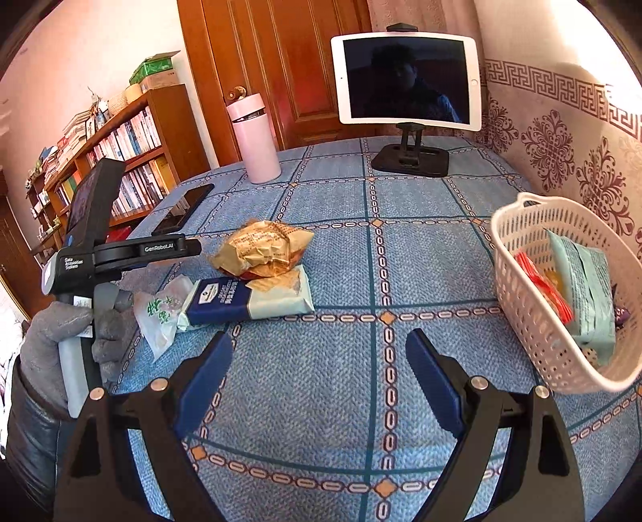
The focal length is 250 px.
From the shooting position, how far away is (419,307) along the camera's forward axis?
0.612 ft

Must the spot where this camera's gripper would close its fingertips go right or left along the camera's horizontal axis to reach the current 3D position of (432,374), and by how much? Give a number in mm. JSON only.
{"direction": "right", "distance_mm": 41}

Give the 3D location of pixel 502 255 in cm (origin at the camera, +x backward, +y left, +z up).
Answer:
(-12.0, -11.1, 0.6)

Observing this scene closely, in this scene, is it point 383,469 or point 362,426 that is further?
point 362,426

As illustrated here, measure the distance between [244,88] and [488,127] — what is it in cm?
92.2

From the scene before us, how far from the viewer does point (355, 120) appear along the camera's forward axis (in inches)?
14.02

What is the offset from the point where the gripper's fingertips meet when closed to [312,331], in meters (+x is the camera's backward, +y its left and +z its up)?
(-0.060, 0.006, -0.015)

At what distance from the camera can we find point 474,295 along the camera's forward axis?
180 millimetres

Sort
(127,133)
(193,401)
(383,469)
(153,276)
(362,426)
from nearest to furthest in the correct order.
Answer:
(193,401), (383,469), (362,426), (153,276), (127,133)

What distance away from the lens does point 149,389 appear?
61mm

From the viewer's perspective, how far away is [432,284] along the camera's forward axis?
20.0 cm

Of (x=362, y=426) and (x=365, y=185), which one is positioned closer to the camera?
(x=362, y=426)

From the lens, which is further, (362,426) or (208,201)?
(208,201)

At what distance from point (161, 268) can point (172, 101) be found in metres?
0.90

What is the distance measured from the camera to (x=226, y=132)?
3.107ft

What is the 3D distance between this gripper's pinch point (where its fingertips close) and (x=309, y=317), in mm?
71

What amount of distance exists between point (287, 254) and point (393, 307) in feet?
0.33

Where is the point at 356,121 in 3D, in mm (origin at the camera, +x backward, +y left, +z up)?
(-357, -61, 239)

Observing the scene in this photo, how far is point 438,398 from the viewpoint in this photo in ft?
0.23

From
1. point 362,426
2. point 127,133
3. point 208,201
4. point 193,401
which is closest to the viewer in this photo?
point 193,401

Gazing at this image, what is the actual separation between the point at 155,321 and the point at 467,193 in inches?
16.31

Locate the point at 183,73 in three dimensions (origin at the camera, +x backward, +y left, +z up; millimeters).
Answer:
(-730, 616, 867)

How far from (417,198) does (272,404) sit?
29.2cm

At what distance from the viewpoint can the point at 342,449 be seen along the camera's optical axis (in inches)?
4.66

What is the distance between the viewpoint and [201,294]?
0.685 feet

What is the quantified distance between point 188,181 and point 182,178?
0.40 metres

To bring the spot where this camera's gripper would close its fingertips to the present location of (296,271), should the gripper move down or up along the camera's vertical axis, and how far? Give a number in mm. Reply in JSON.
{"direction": "up", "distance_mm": 31}
